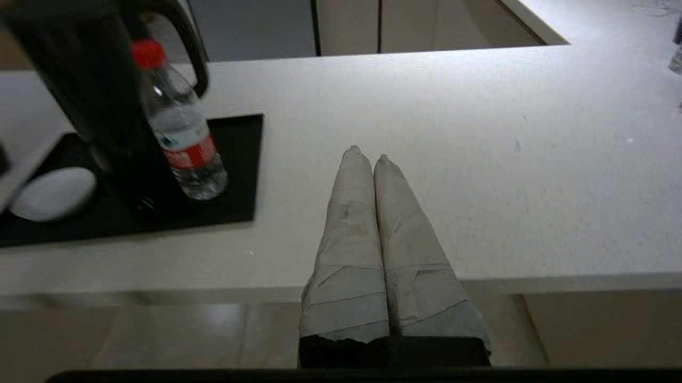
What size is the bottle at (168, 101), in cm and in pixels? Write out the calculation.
Physical size ~ 21.2 cm
Edge pixels: (142, 40), (210, 198)
Size in pixels = sqrt((210 - 142)**2 + (198 - 40)**2) = 172 px
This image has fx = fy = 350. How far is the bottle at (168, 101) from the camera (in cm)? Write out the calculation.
Distance from the camera = focal length * physical size / size in pixels = 350 * 21.2 / 172 = 43.1 cm
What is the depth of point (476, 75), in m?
0.71
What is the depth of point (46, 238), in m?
0.44
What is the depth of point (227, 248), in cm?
43.4
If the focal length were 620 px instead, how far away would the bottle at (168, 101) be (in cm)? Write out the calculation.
Distance from the camera = focal length * physical size / size in pixels = 620 * 21.2 / 172 = 76.4 cm
